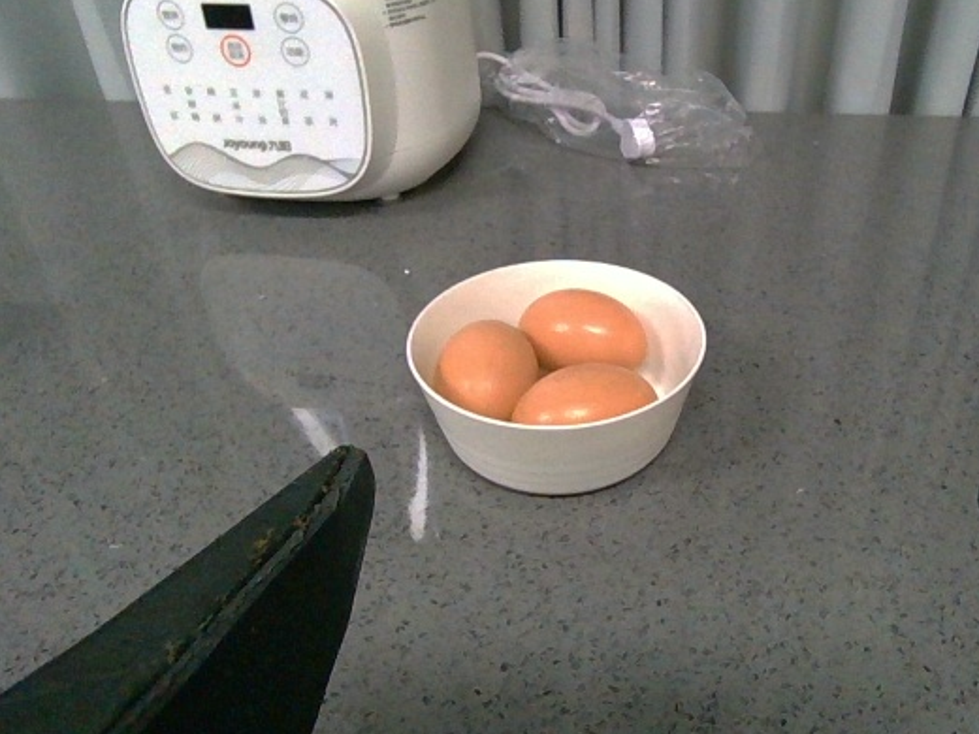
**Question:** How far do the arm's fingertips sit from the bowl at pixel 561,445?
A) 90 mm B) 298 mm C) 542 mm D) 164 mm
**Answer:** D

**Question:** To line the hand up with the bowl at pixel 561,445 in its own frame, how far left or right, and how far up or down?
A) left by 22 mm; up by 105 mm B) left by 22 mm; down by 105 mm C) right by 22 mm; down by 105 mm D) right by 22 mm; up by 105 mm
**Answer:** B

